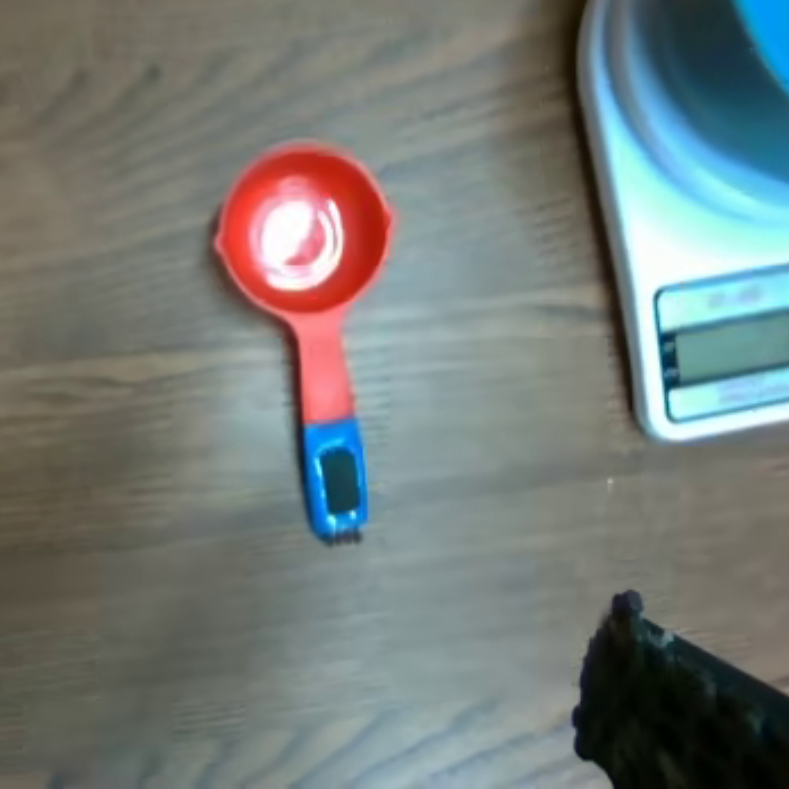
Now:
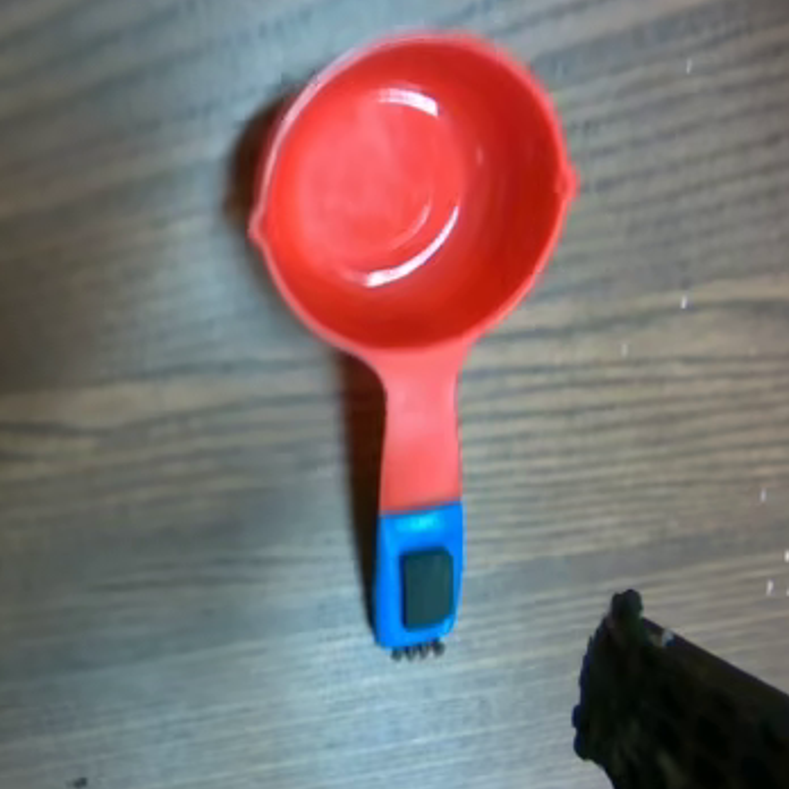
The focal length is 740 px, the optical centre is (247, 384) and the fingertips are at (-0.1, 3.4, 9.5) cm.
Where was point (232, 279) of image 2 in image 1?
[213, 290]
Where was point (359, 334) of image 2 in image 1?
[282, 306]
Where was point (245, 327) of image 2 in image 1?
[222, 319]
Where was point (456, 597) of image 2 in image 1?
[363, 491]
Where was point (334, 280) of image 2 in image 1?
[268, 282]
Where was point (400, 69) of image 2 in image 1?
[289, 162]
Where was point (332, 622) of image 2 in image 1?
[284, 520]
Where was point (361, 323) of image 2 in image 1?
[284, 301]
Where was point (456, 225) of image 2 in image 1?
[338, 251]
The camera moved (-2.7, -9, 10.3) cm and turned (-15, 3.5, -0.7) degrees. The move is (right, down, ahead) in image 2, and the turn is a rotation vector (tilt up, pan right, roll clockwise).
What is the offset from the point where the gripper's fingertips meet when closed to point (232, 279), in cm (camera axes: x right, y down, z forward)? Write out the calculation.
Same point in image 1: (213, 290)
Lens distortion: small
Without the rotation = (213, 290) rotated by (15, -3.5, 0.7) degrees = (166, 80)
Parallax in y = 80 − 279 = -199 px
Pixels from centre = 80 − 384 = -304 px
Depth = (focal length × move down − pixels from centre × move ahead) / parallax = (740 × (-9) − (-304) × 10.3) / (-199) = (-6660 − (-3131.2)) / (-199) = -3528.8 / (-199) = 17.7 cm
Right of the camera = (x − centre x) × depth / focal length = (232 − 247) × 17.7 / 740 = -0.4 cm
Down from the camera = (y − centre y) × depth / focal length = (279 − 384) × 17.7 / 740 = -2.5 cm
From the fingertips = (right, down, depth) − fingertips = (-0.4, -2.5, 17.7) − (-0.1, 3.4, 9.5) = (-0.3, -5.9, 8.2) cm
If I closed now, would that point be between the fingertips? no
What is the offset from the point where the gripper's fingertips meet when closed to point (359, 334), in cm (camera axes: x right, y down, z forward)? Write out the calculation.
Same point in image 1: (282, 306)
Lens distortion: small
Without the rotation = (282, 306) rotated by (15, -3.5, 0.7) degrees = (240, 100)
Parallax in y = 100 − 334 = -234 px
Pixels from centre = 100 − 384 = -284 px
Depth = (focal length × move down − pixels from centre × move ahead) / parallax = (740 × (-9) − (-284) × 10.3) / (-234) = (-6660 − (-2925.2)) / (-234) = -3734.8 / (-234) = 16.0 cm
Right of the camera = (x − centre x) × depth / focal length = (359 − 247) × 16.0 / 740 = 2.4 cm
Down from the camera = (y − centre y) × depth / focal length = (334 − 384) × 16.0 / 740 = -1.1 cm
From the fingertips = (right, down, depth) − fingertips = (2.4, -1.1, 16.0) − (-0.1, 3.4, 9.5) = (2.5, -4.5, 6.5) cm
If I closed now, would that point be between the fingertips? no
